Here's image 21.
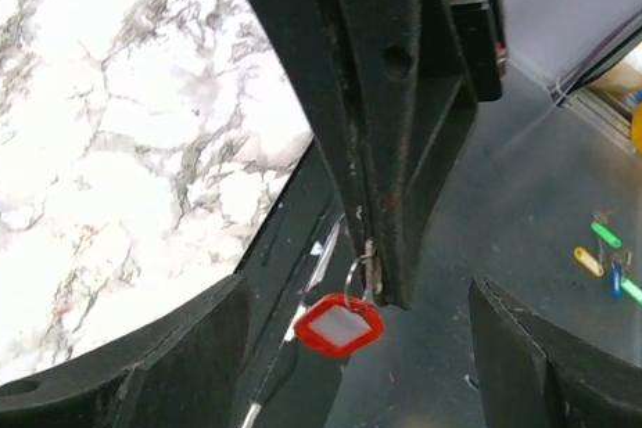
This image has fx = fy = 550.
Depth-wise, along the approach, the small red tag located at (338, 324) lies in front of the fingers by 8 mm.
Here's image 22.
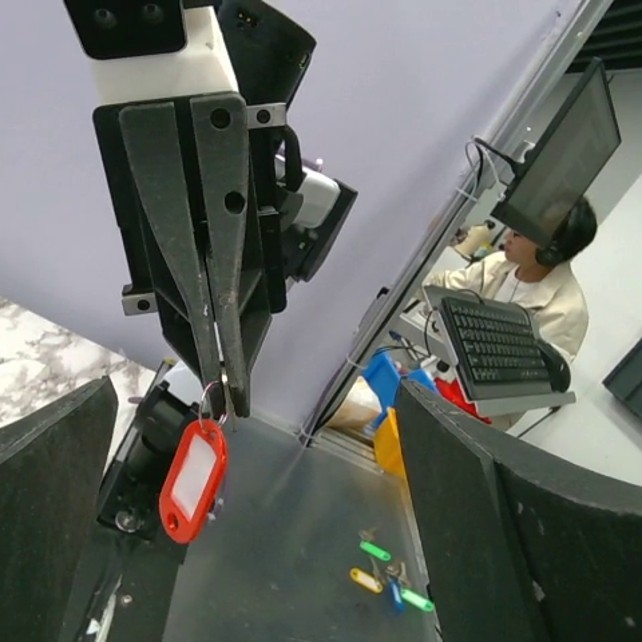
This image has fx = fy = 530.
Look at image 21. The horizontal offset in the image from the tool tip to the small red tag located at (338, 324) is 8 mm left.
